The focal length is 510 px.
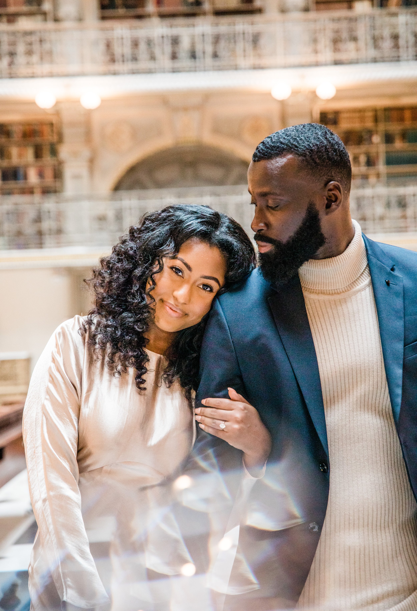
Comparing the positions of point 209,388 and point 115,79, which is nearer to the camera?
point 209,388

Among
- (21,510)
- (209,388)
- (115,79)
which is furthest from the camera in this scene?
(115,79)

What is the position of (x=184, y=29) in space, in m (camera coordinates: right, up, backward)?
(-0.38, 4.30, -7.92)

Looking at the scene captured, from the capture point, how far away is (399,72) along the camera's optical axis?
25.3 feet

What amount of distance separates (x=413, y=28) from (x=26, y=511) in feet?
27.7

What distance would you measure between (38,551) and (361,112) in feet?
28.8

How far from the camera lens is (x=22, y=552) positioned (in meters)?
2.74

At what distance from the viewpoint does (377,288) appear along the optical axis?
1.35 metres

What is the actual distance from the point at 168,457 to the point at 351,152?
26.2ft

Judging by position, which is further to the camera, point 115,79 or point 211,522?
point 115,79

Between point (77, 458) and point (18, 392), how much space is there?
21.5 ft

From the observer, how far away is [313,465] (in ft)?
4.12

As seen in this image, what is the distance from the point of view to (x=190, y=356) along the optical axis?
4.97 ft

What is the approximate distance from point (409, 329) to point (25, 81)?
8.11 metres

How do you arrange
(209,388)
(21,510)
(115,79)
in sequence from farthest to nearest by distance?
(115,79), (21,510), (209,388)

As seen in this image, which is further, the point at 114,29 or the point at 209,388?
the point at 114,29

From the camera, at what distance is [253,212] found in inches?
304

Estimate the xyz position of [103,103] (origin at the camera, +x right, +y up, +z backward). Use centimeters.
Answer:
(-174, 335, -841)

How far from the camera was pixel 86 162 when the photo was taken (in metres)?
8.44

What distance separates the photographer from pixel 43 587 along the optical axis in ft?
4.53

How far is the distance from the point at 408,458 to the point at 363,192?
7176 mm

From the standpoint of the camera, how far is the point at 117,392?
145 centimetres

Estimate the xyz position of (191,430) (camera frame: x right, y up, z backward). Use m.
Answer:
(-0.05, -0.37, -1.48)
